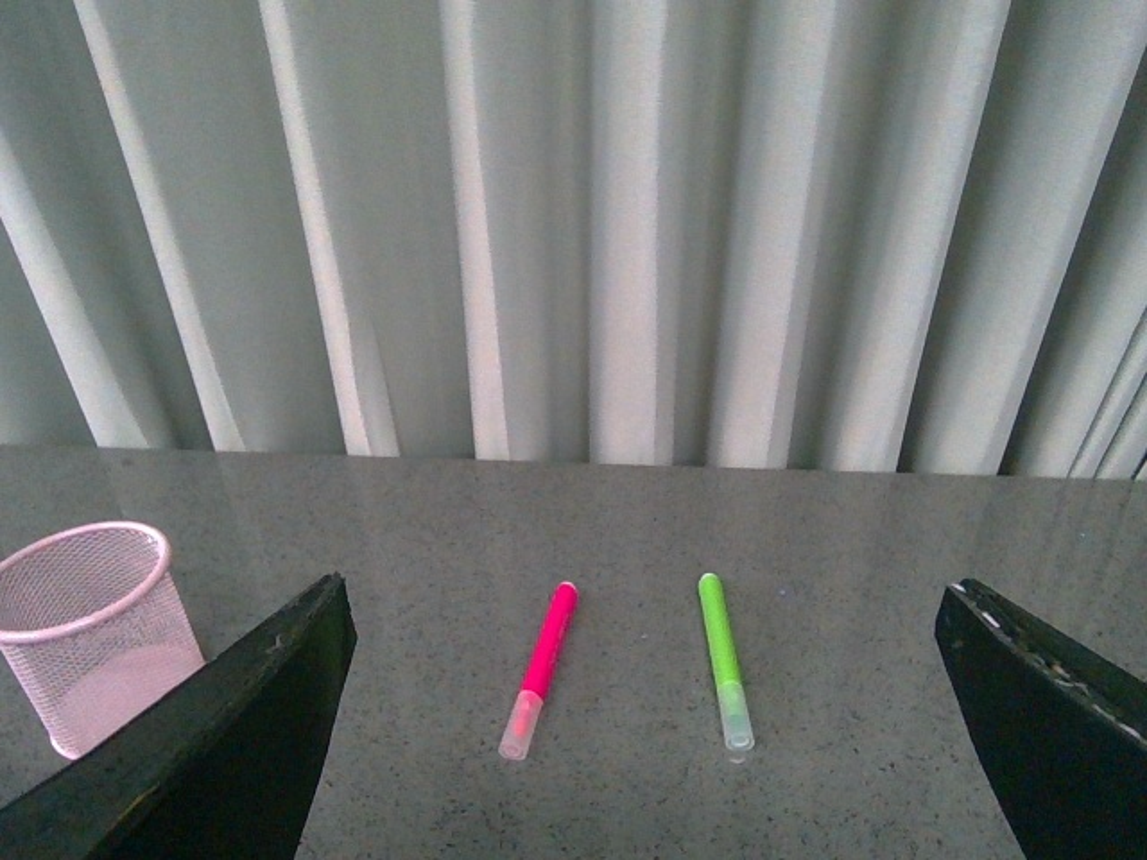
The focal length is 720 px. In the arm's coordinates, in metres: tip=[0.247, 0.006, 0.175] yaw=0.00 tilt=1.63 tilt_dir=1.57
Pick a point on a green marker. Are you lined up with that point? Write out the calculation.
Green marker: at (724, 662)
Going straight down, the gripper lands: below the picture
Offset right in the picture ≈ 0.076 m
Offset up in the picture ≈ 0.244 m
Picture right, in the arm's axes = (cos(yaw), sin(yaw)) = (cos(0.00), sin(0.00)) = (1.000, 0.000)
Picture up, in the arm's axes = (-sin(yaw), cos(yaw)) = (0.000, 1.000)
Move = offset right × picture right + offset up × picture up = 0.076 × (1.000, 0.000) + 0.244 × (0.000, 1.000) = (0.076, 0.244) m
New position = tip + move = (0.247, 0.006) + (0.076, 0.244) = (0.323, 0.250) m
Length of the move = √(0.076² + 0.244²) = 0.256 m
Lined up (within 0.02 m)? 0.256 ≥ 0.02, so no
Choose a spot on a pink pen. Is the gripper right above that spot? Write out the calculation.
Pink pen: at (542, 669)
Going straight down, the gripper lands: below the picture
Offset right in the picture ≈ -0.034 m
Offset up in the picture ≈ 0.239 m
Picture right, in the arm's axes = (cos(yaw), sin(yaw)) = (cos(0.00), sin(0.00)) = (1.000, 0.000)
Picture up, in the arm's axes = (-sin(yaw), cos(yaw)) = (0.000, 1.000)
Move = offset right × picture right + offset up × picture up = -0.034 × (1.000, 0.000) + 0.239 × (0.000, 1.000) = (-0.034, 0.239) m
New position = tip + move = (0.247, 0.006) + (-0.034, 0.239) = (0.213, 0.245) m
Length of the move = √((-0.034)² + 0.239²) = 0.241 m
Lined up (within 0.02 m)? 0.241 ≥ 0.02, so no
